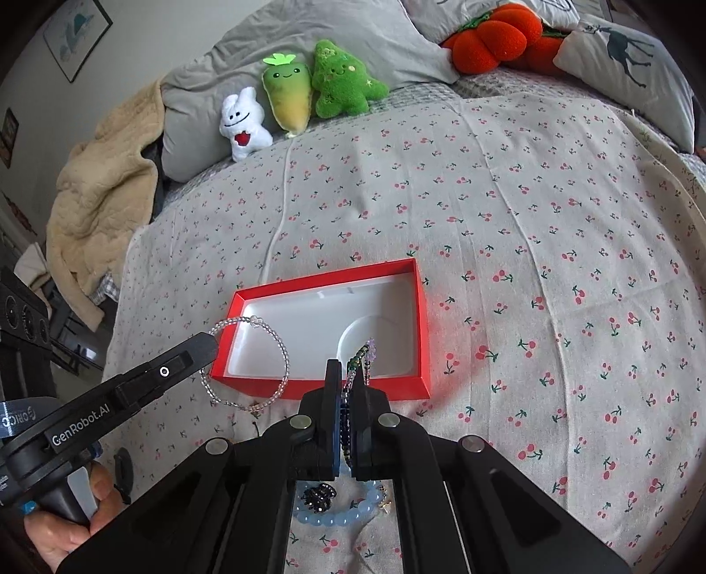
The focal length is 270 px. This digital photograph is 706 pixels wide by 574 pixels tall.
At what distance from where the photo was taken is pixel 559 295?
0.183 m

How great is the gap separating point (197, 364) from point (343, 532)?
16.8cm

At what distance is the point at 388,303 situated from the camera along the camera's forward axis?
21.1 centimetres

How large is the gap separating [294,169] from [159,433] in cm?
44.5

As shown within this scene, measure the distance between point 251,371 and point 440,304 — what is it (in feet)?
0.587

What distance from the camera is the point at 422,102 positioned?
0.429 m

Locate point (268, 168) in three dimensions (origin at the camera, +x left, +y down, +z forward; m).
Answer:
(0.137, -0.230, 0.427)

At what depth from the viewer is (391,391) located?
0.179m

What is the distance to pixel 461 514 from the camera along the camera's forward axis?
5.0 cm

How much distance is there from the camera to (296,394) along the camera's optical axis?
21.4 centimetres

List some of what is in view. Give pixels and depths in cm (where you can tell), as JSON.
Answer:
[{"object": "dark hair clip", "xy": [319, 493], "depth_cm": 17.2}, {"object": "green beaded bracelet", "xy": [363, 353]}, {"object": "pale blue bead bracelet", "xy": [339, 514]}]

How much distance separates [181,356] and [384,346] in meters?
0.136

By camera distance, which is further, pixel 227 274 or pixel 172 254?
pixel 172 254

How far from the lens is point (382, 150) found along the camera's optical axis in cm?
34.9

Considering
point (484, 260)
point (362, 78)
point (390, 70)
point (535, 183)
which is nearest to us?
point (484, 260)

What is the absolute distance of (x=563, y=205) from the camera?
22.1cm

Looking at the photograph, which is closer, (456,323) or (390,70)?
(456,323)

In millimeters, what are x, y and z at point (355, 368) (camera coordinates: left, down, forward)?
(-4, 30, 113)
